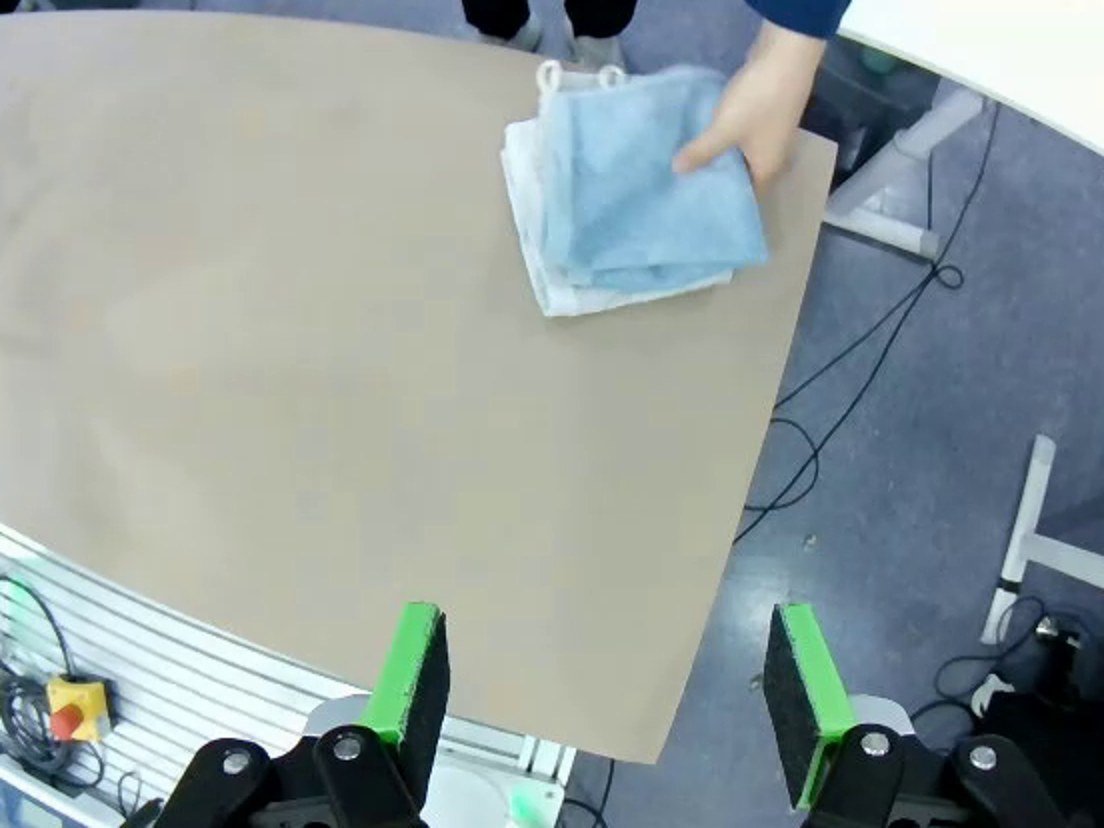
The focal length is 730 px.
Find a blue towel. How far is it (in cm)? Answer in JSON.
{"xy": [631, 227], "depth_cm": 53.2}
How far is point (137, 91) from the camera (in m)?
0.602
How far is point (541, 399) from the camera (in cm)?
61.4
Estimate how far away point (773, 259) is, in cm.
60.7
